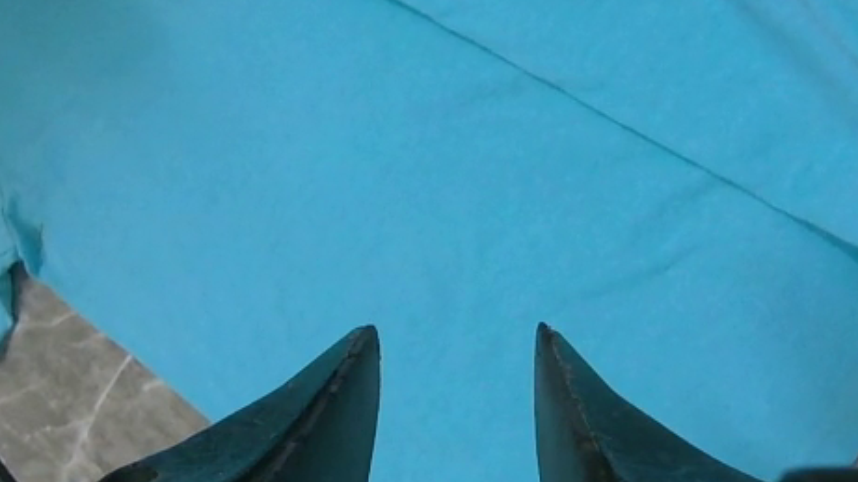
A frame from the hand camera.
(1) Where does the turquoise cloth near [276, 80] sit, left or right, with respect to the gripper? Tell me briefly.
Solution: My answer: left.
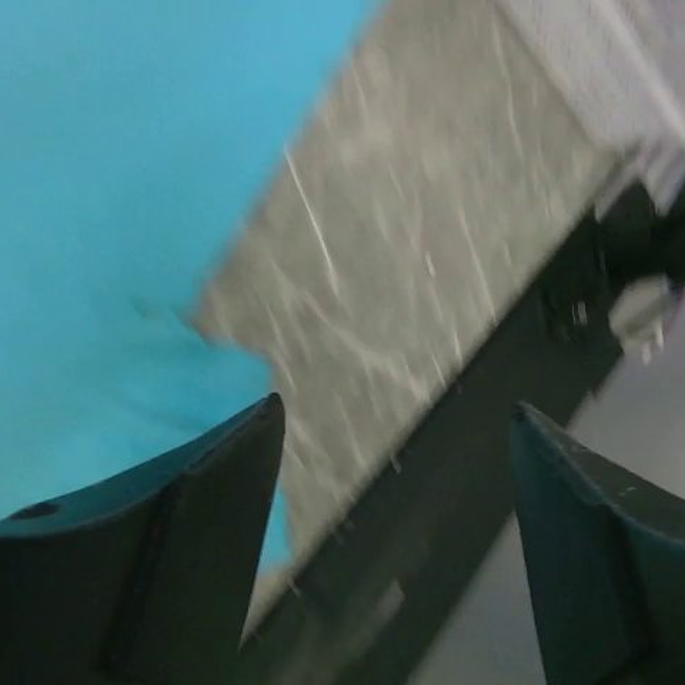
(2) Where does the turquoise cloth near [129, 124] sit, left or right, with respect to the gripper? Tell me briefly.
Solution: My answer: left.
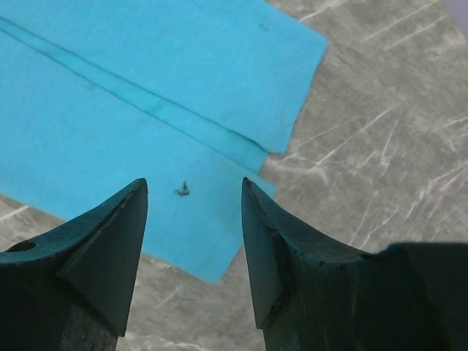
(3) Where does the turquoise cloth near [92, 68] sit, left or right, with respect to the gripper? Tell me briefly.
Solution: My answer: left.
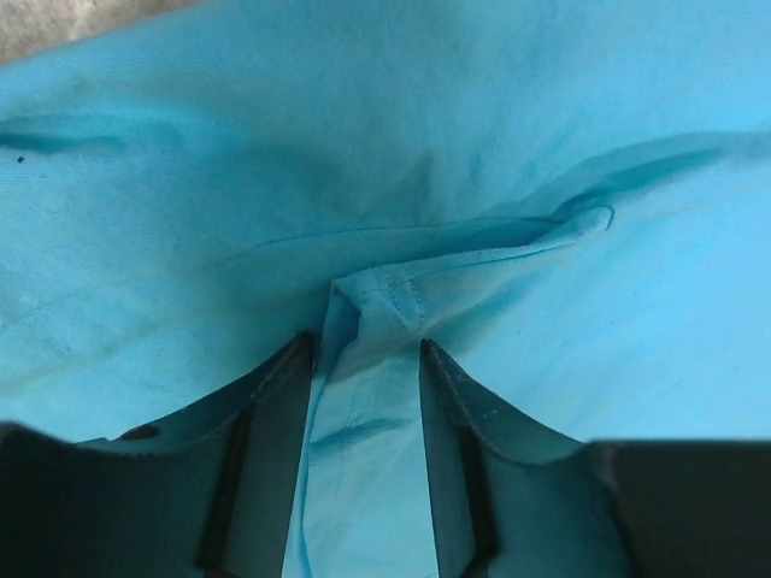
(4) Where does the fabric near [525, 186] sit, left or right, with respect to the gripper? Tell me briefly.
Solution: My answer: right.
